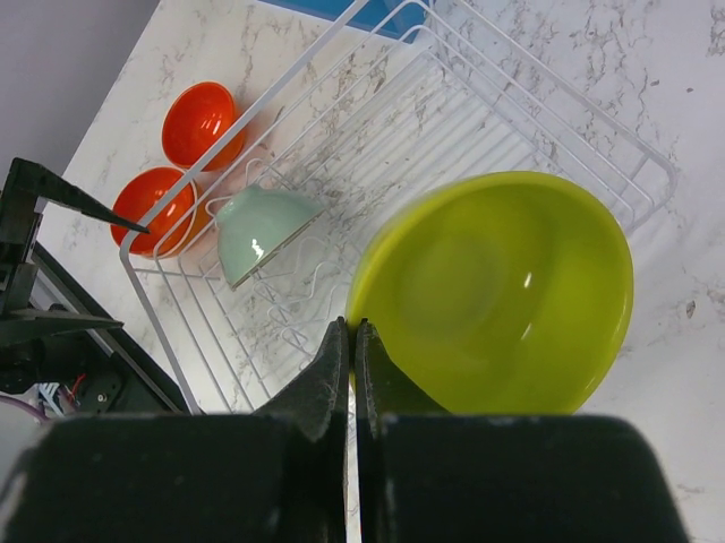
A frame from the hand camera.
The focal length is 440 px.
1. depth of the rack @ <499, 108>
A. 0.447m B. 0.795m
A
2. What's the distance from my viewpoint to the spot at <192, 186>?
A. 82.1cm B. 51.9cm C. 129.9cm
B
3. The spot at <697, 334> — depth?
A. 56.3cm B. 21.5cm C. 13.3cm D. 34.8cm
D
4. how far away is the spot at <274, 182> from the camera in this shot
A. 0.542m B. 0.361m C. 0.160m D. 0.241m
A
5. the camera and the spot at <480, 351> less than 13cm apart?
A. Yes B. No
B
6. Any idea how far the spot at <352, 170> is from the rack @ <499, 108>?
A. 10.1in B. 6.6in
B
